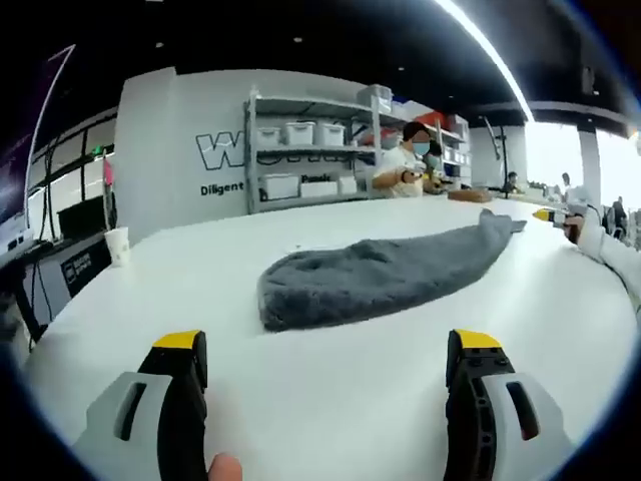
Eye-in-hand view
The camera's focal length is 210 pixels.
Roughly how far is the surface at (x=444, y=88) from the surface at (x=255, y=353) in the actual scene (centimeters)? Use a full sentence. Measured point to point, the surface at (x=444, y=88) and the surface at (x=255, y=353) are 449.5 cm apart.
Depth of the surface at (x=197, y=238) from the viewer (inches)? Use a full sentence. Looking through the camera, the surface at (x=197, y=238) is about 21.1 in away.
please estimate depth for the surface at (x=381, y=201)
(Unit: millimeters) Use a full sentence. Relative to the camera, the surface at (x=381, y=201) sits at a depth of 1139 mm.
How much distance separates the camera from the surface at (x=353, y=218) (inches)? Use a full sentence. From where the picture was taken, the surface at (x=353, y=218) is about 25.7 in away.
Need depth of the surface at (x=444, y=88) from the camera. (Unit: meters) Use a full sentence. Seen from the camera, the surface at (x=444, y=88) lies at a depth of 2.729 m.
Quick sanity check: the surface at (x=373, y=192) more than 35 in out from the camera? Yes.
